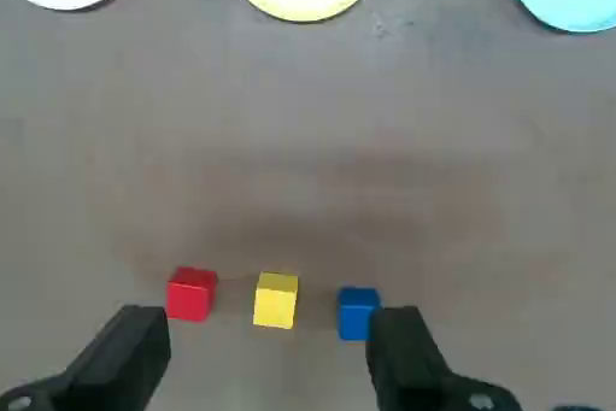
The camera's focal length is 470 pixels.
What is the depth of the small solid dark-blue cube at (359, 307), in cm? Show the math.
True span ≈ 6.3 cm
Endpoints: (359, 288), (359, 340)
Span in pixels = 340 - 288 = 52 px
Distance from the camera = focal length · true span / span in pixels = 470 · 6.3 / 52 = 56.9 cm
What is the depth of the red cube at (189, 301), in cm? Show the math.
True span ≈ 6.3 cm
Endpoints: (187, 320), (194, 269)
Span in pixels = √((194 - 187)² + (320 - 269)²) = 51 px
Distance from the camera = focal length · true span / span in pixels = 470 · 6.3 / 51 = 58.1 cm
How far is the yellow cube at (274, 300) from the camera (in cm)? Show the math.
True span ≈ 6.3 cm
Endpoints: (271, 326), (279, 274)
Span in pixels = √((279 - 271)² + (326 - 274)²) = 53 px
Distance from the camera = focal length · true span / span in pixels = 470 · 6.3 / 53 = 55.9 cm
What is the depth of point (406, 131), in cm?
56.6
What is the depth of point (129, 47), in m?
0.556
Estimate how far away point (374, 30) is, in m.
0.542
